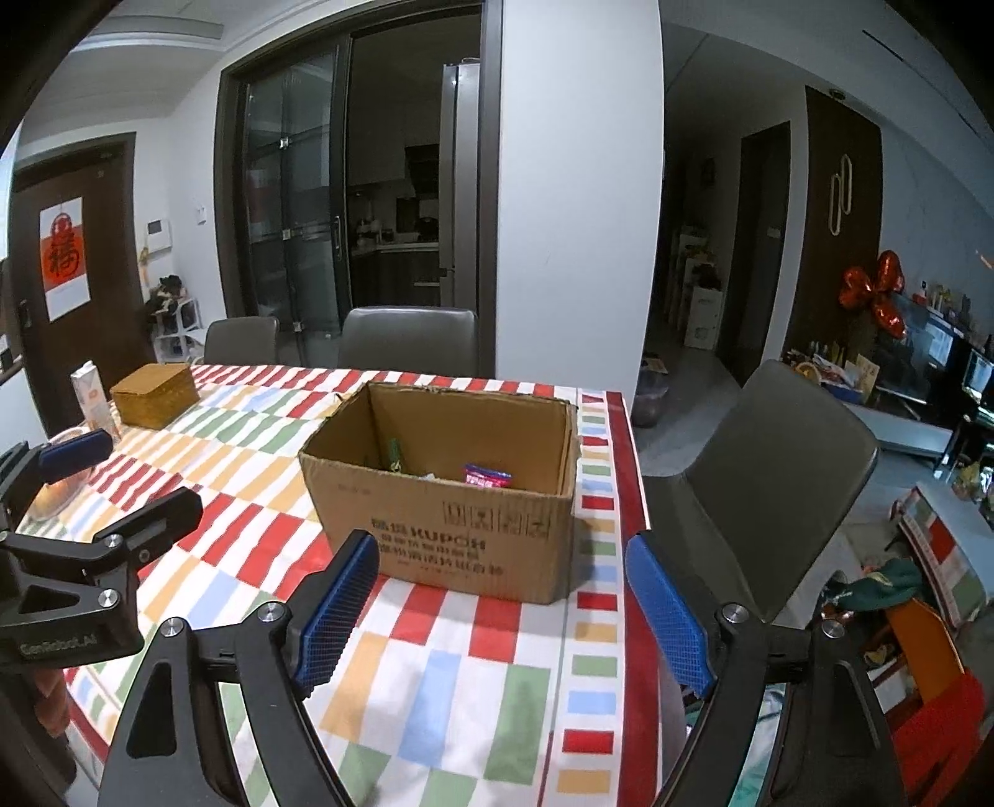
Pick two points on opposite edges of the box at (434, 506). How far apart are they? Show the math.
True size ≈ 20.2 cm
Opposite edges: (427, 583), (447, 389)
Size in the image = √((447 - 427)² + (583 - 389)²) = 195 px
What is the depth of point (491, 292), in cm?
143.6
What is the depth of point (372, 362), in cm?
90.6
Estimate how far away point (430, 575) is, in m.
0.346
